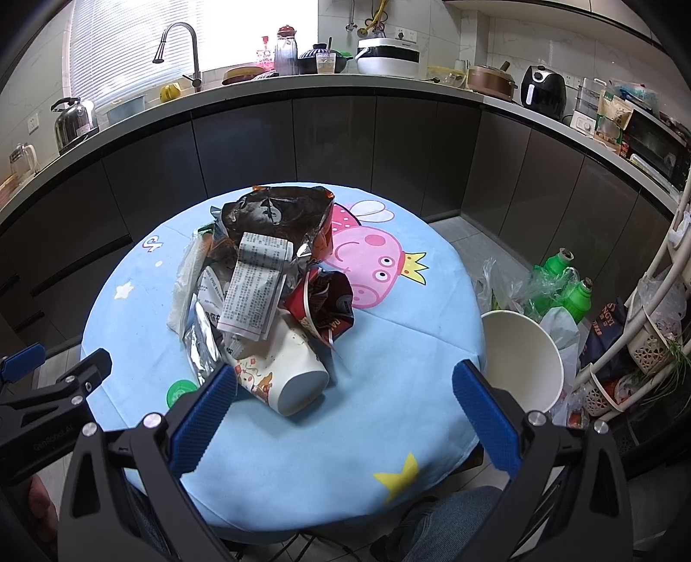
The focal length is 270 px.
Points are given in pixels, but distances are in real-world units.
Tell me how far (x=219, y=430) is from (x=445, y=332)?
23.9 centimetres

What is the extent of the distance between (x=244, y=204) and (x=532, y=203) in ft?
4.50

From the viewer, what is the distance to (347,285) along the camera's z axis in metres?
0.26

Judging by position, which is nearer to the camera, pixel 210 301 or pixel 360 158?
pixel 210 301

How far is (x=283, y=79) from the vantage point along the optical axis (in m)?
0.65

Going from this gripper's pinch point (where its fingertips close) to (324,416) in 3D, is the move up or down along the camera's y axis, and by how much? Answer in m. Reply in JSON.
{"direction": "down", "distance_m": 0.070}

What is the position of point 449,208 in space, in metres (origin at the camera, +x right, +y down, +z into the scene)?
(0.619, -0.477, 1.472)

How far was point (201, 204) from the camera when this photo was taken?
0.47 meters

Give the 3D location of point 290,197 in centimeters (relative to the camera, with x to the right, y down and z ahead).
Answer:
(-4.7, -7.5, 20.9)

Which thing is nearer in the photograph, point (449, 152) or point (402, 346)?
point (402, 346)

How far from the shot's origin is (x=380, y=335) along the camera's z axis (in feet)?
0.86

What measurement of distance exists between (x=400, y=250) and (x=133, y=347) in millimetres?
371

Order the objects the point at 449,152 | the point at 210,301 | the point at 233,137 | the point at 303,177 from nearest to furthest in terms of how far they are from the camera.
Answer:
the point at 210,301, the point at 233,137, the point at 303,177, the point at 449,152

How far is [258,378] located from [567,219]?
1352mm

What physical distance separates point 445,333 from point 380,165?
99.0 centimetres

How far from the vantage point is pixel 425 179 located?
4.036 ft

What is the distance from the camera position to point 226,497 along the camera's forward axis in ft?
0.47

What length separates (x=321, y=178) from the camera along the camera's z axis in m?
0.98

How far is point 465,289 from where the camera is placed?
1.002 ft

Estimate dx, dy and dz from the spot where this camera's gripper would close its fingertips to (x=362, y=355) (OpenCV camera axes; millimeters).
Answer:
(14, 27, 117)

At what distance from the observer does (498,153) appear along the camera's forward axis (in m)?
1.11

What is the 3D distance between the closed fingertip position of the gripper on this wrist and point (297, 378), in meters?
0.07

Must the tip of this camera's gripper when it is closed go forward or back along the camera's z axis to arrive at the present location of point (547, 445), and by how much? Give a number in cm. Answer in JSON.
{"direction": "back", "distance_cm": 8.1}

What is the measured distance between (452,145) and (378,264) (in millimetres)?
1187

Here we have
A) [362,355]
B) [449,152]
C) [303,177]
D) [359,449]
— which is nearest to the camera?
[359,449]

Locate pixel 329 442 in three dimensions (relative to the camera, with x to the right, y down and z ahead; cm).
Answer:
(-1.4, 12.2, 18.5)

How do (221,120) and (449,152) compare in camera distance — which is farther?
(449,152)
